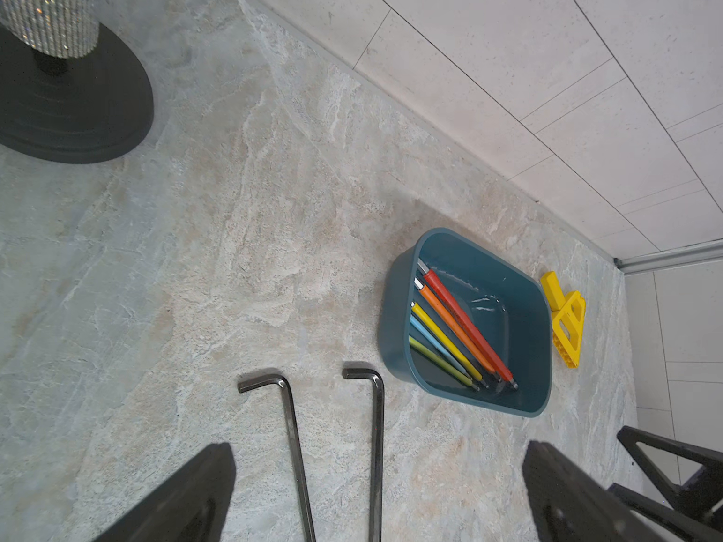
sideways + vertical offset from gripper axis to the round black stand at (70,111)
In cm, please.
left 21.3, up 8.5
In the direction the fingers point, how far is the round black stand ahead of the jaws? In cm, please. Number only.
17.8
